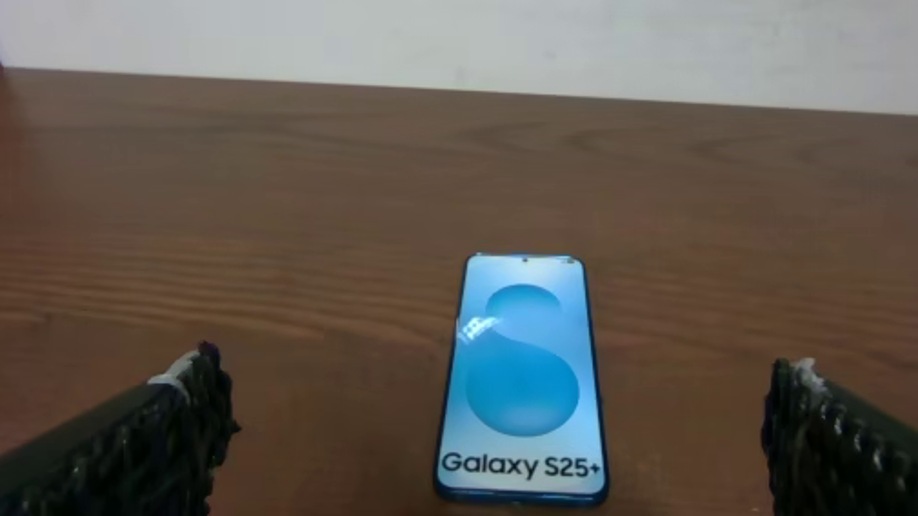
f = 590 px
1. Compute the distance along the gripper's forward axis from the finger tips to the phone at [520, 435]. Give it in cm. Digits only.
11.9
